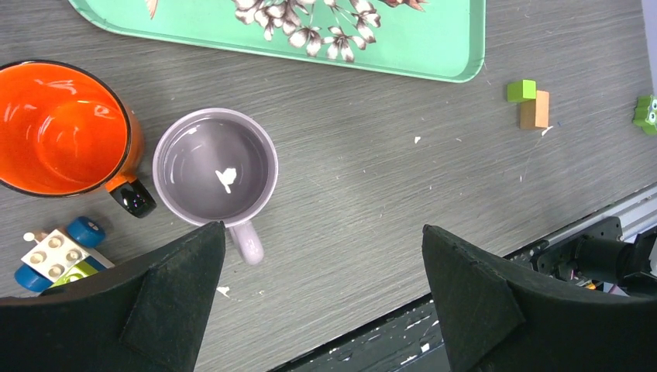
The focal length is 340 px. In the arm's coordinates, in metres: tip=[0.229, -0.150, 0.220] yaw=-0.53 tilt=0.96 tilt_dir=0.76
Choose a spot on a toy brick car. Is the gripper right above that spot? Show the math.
Toy brick car: at (62, 260)
Going straight down, the gripper lands at: (251, 211)
Error right in the picture ≈ -0.151 m
Error up in the picture ≈ -0.035 m
Picture right, in the arm's axes = (cos(yaw), sin(yaw)) = (cos(-0.53), sin(-0.53)) = (0.863, -0.506)
Picture up, in the arm's axes = (-sin(yaw), cos(yaw)) = (0.506, 0.863)
Move = error right × picture right + error up × picture up = -0.151 × (0.863, -0.506) + (-0.035) × (0.506, 0.863) = (-0.148, 0.046) m
New position = tip + move = (0.229, -0.150) + (-0.148, 0.046) = (0.081, -0.104) m
Length of the move = √((-0.148)² + 0.046²) = 0.155 m
Lined up (within 0.02 m)? 0.155 ≥ 0.02, so no
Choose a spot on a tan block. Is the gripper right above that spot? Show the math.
Tan block: at (534, 108)
Going straight down, the gripper lands at: (251, 211)
Error right in the picture ≈ 0.377 m
Error up in the picture ≈ 0.134 m
Picture right, in the arm's axes = (cos(yaw), sin(yaw)) = (cos(-0.53), sin(-0.53)) = (0.863, -0.506)
Picture up, in the arm's axes = (-sin(yaw), cos(yaw)) = (0.506, 0.863)
Move = error right × picture right + error up × picture up = 0.377 × (0.863, -0.506) + 0.134 × (0.506, 0.863) = (0.393, -0.075) m
New position = tip + move = (0.229, -0.150) + (0.393, -0.075) = (0.622, -0.225) m
Length of the move = √(0.393² + (-0.075)²) = 0.400 m
Lined up (within 0.02 m)? 0.400 ≥ 0.02, so no
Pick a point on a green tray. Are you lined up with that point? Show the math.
Green tray: at (411, 38)
Going straight down, the gripper lands at: (251, 211)
Error right in the picture ≈ 0.188 m
Error up in the picture ≈ 0.206 m
Picture right, in the arm's axes = (cos(yaw), sin(yaw)) = (cos(-0.53), sin(-0.53)) = (0.863, -0.506)
Picture up, in the arm's axes = (-sin(yaw), cos(yaw)) = (0.506, 0.863)
Move = error right × picture right + error up × picture up = 0.188 × (0.863, -0.506) + 0.206 × (0.506, 0.863) = (0.266, 0.083) m
New position = tip + move = (0.229, -0.150) + (0.266, 0.083) = (0.495, -0.067) m
Length of the move = √(0.266² + 0.083²) = 0.279 m
Lined up (within 0.02 m)? 0.279 ≥ 0.02, so no
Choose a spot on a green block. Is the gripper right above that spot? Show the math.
Green block: at (521, 89)
Going straight down, the gripper lands at: (251, 211)
Error right in the picture ≈ 0.351 m
Error up in the picture ≈ 0.158 m
Picture right, in the arm's axes = (cos(yaw), sin(yaw)) = (cos(-0.53), sin(-0.53)) = (0.863, -0.506)
Picture up, in the arm's axes = (-sin(yaw), cos(yaw)) = (0.506, 0.863)
Move = error right × picture right + error up × picture up = 0.351 × (0.863, -0.506) + 0.158 × (0.506, 0.863) = (0.383, -0.041) m
New position = tip + move = (0.229, -0.150) + (0.383, -0.041) = (0.612, -0.191) m
Length of the move = √(0.383² + (-0.041)²) = 0.385 m
Lined up (within 0.02 m)? 0.385 ≥ 0.02, so no
